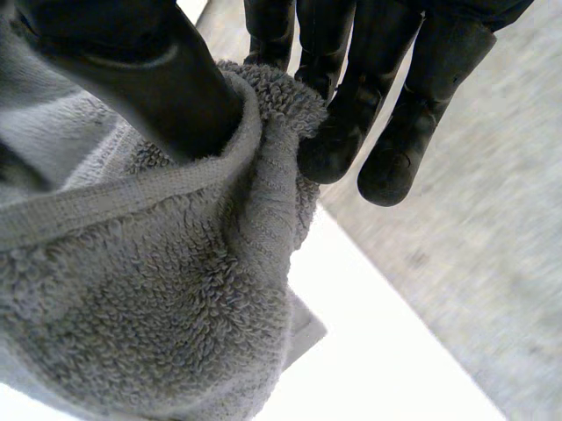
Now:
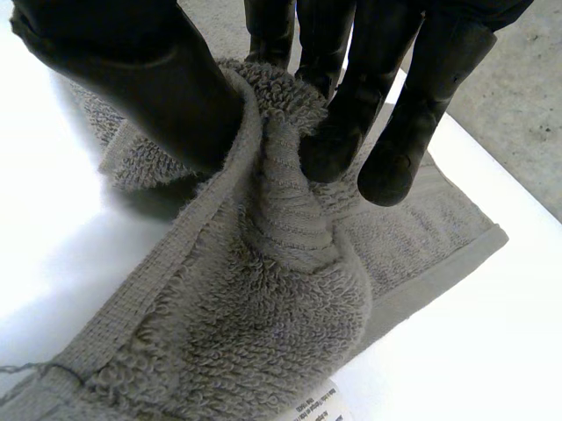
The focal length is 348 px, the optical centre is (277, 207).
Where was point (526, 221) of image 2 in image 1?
[404, 342]
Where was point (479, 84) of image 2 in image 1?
[368, 211]
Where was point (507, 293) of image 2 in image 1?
out of view
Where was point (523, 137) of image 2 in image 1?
[404, 260]
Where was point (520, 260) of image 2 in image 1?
[392, 387]
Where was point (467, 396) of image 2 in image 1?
out of view
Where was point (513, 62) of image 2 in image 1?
hidden
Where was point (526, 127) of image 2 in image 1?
[406, 252]
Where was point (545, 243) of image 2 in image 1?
[420, 365]
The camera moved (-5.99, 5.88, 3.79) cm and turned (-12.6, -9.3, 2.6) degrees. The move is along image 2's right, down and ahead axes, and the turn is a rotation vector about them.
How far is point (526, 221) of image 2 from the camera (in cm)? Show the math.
Match in image 1: (404, 342)
Lens distortion: small
Without the rotation = (404, 342) rotated by (12.6, 9.3, -2.6) degrees = (467, 259)
Parallax in x = 467 - 526 = -59 px
Pixels from centre = 467 - 277 = 190 px
Depth = (focal length × move right - pixels from centre × move ahead) / parallax = (348 × (-5.99) - 190 × 3.79) / (-59) = (-2084.52 - 720.1) / (-59) = -2804.62 / (-59) = 47.5 cm
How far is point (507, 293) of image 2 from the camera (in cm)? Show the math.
Match in image 1: out of view, so can't triangulate
Depth ≈ 34.3 cm
